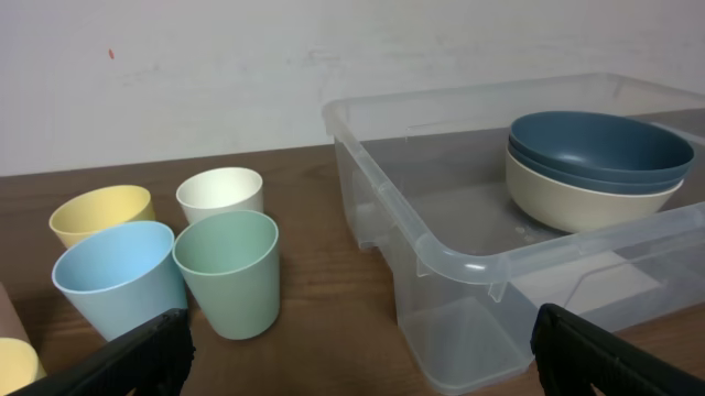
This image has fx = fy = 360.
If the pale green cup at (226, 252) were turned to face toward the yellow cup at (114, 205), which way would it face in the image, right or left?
left
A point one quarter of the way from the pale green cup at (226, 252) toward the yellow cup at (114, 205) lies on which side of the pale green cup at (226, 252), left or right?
left
